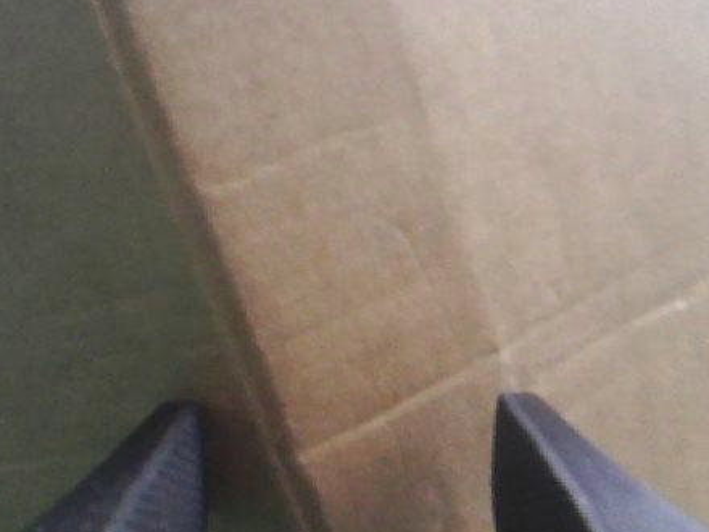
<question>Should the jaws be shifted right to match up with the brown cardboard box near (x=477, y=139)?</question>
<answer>yes</answer>
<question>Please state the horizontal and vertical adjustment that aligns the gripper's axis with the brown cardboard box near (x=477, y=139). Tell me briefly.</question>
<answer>Move 23 mm right and 39 mm up.</answer>
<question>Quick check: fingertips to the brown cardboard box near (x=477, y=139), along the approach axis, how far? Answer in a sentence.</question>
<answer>The axial distance from the jaws to the brown cardboard box near (x=477, y=139) is 38 mm.</answer>
